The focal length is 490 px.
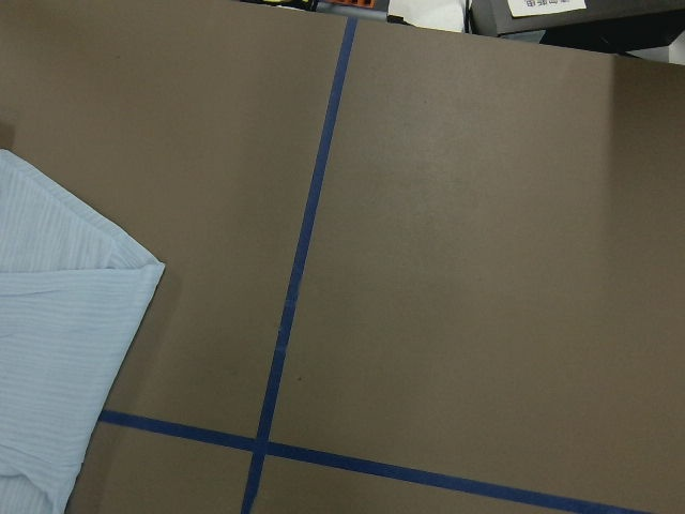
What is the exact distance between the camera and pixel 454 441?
0.40 metres

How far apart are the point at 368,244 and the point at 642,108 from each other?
0.29 metres

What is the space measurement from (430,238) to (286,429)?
0.663 feet

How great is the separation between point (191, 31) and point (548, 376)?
0.46 m

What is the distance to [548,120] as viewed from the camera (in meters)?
0.46

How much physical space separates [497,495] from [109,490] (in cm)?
30.6

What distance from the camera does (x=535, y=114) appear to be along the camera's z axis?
46.0 cm

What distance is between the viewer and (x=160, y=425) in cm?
40.3

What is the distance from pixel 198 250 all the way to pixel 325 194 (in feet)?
0.40

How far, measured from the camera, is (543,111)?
18.12 inches

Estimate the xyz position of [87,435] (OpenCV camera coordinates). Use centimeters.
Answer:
(-20.4, 14.3, 39.3)

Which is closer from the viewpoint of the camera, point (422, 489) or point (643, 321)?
point (422, 489)

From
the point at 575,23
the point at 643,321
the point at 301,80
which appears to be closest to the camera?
the point at 643,321

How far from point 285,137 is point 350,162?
6.5 cm

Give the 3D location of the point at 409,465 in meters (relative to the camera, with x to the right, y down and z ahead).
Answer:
(0.052, 0.167, 0.394)

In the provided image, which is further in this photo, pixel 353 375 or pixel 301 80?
pixel 301 80

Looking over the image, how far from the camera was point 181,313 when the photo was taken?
424 millimetres

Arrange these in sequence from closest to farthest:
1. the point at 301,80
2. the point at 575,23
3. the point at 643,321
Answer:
the point at 643,321 < the point at 301,80 < the point at 575,23

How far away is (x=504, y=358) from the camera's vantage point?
412 mm

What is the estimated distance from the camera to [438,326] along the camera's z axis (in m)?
0.42

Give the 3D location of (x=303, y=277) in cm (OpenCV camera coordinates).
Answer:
(-3.5, 2.0, 42.9)

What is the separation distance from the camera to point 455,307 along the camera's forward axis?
422 millimetres
